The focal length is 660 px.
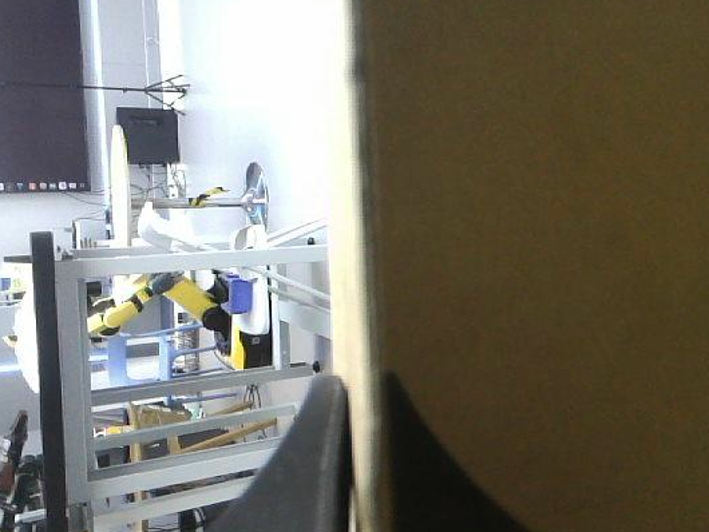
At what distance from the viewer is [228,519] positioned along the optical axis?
7.5 cm

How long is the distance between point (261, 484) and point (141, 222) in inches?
80.98

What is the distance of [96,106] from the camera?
4.095m

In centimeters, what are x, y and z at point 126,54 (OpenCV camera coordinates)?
(-143.9, -134.2, 416.4)

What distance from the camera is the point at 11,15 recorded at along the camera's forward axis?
12.716 feet

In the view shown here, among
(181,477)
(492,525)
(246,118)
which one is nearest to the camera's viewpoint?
(492,525)

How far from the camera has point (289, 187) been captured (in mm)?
2700

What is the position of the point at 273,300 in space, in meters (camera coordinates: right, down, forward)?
(-0.289, 0.122, 2.362)

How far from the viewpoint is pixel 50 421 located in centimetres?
135.0

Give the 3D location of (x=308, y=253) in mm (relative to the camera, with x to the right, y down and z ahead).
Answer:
(-129, -36, 1845)

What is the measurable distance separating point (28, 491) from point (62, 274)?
1.106 m

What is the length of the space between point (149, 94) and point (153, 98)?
5.0 centimetres

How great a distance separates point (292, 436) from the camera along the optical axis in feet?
0.309

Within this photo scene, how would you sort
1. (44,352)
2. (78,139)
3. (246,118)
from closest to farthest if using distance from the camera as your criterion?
(44,352) < (246,118) < (78,139)

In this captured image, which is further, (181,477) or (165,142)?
(165,142)

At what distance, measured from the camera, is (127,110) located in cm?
407.5

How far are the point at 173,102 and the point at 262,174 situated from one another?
5.232ft

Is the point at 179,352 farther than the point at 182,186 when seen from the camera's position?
No

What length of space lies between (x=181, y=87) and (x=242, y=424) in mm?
2406

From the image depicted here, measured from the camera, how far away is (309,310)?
87.41 inches

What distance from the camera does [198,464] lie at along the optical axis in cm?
157.9

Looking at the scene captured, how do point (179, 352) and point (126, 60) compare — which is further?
point (126, 60)

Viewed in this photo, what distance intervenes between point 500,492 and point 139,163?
427.6 centimetres
